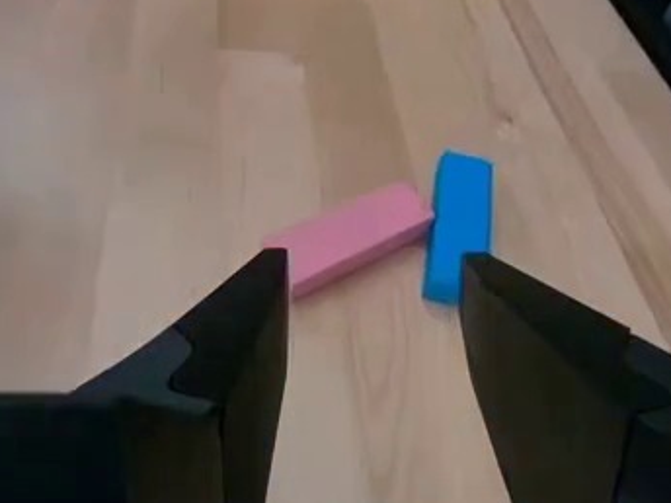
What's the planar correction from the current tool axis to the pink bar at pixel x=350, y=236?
Right 1.0 cm, then down 5.9 cm.
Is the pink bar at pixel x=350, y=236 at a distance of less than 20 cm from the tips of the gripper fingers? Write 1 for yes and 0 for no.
1
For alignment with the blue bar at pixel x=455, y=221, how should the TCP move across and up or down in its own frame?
Right 5.6 cm, then down 5.9 cm.
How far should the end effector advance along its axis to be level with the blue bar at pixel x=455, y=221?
15.3 cm.
